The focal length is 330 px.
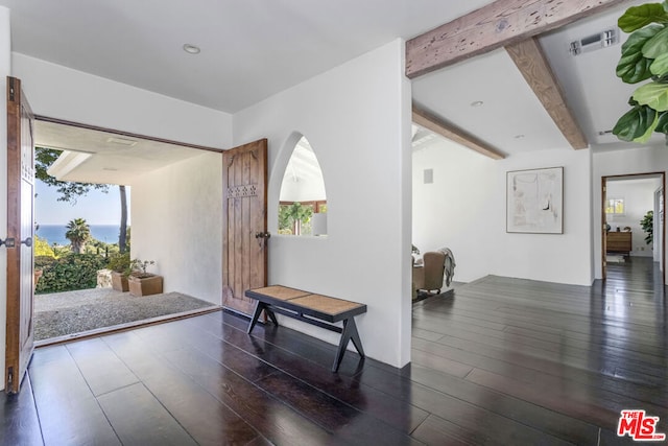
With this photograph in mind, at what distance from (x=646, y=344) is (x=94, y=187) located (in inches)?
608

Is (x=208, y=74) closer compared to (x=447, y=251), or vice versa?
(x=208, y=74)

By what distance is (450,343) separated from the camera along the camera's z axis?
3.02 metres

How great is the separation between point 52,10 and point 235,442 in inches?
117

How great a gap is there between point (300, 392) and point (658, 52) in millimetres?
2367

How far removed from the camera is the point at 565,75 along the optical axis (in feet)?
10.4

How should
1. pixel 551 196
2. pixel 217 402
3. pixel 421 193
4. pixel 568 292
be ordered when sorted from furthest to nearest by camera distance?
pixel 421 193 → pixel 551 196 → pixel 568 292 → pixel 217 402

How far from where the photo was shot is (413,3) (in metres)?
2.14

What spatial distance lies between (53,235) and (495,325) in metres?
15.2

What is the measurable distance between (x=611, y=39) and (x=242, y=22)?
2.77 metres

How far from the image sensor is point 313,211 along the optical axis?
36.9 feet

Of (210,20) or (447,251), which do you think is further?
(447,251)

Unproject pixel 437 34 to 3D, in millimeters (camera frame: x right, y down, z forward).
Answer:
(767, -1388, 2412)

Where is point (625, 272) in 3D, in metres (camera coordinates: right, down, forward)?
(6.45, 1.08, 7.21)

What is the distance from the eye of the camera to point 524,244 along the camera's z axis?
21.1 ft

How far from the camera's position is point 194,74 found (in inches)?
125

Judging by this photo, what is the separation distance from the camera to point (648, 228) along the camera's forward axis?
397 inches

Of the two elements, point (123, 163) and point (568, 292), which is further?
point (123, 163)

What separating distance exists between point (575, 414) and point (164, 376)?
8.74 feet

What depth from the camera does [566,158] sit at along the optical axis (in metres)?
5.96

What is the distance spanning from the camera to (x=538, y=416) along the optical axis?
6.12 ft

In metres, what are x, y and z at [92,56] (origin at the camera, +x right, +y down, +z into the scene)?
(-2.10, -1.44, 2.84)

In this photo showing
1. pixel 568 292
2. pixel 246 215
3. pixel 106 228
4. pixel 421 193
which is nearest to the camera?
pixel 246 215
